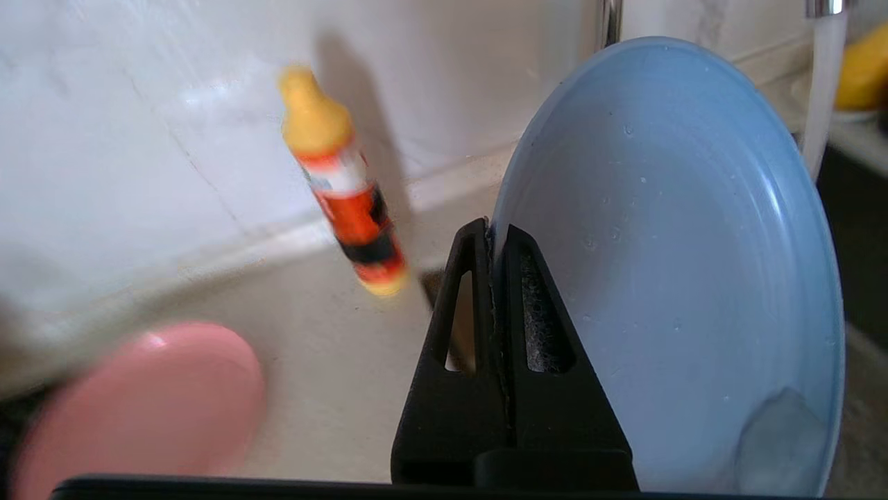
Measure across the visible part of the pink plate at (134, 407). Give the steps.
Actual size ~ 21.2 cm
Opposite edges: (35, 424), (264, 387)
Size in pixels = sqrt((264 - 35)**2 + (424 - 387)**2) = 232 px
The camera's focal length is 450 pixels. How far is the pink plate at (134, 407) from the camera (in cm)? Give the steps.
Distance from the camera = focal length * actual size / size in pixels = 450 * 21.2 / 232 = 41.1 cm
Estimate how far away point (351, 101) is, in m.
0.49
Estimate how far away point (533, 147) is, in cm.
14.6
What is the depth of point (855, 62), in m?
0.53
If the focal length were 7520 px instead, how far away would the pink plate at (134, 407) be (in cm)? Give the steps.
Distance from the camera = focal length * actual size / size in pixels = 7520 * 21.2 / 232 = 687.2 cm
